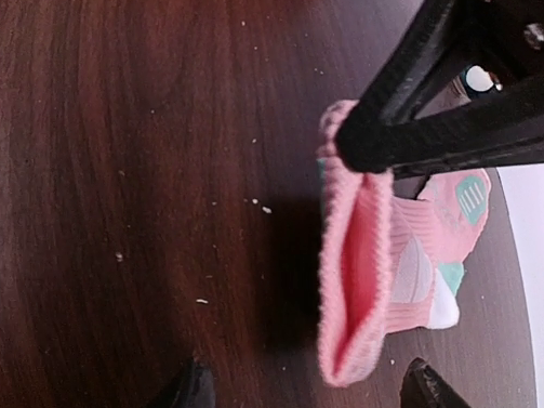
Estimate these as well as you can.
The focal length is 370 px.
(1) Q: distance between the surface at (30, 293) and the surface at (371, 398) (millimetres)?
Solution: Roughly 171 millimetres
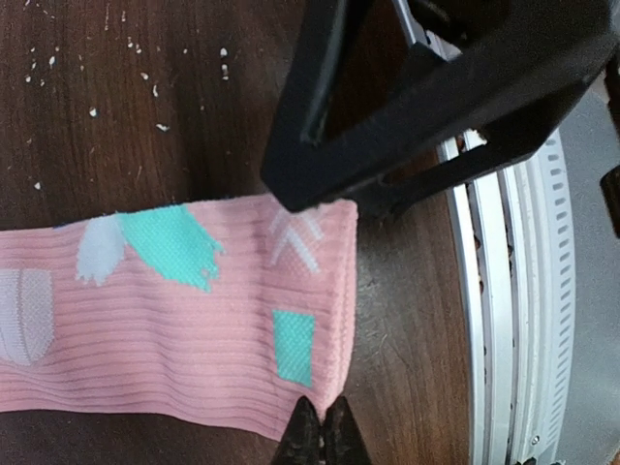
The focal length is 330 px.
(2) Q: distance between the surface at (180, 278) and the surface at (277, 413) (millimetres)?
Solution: Roughly 58 millimetres
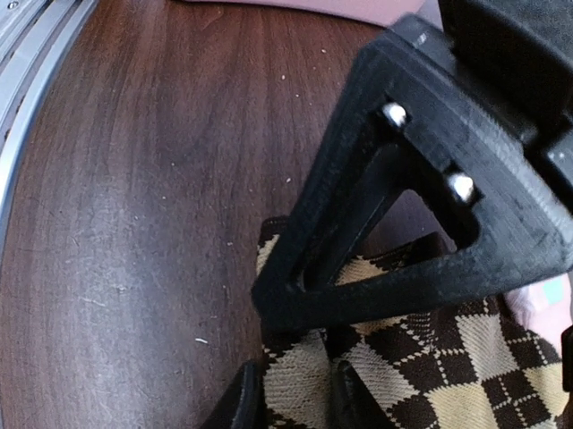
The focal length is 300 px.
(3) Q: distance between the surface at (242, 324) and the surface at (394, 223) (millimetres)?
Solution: Roughly 84 millimetres
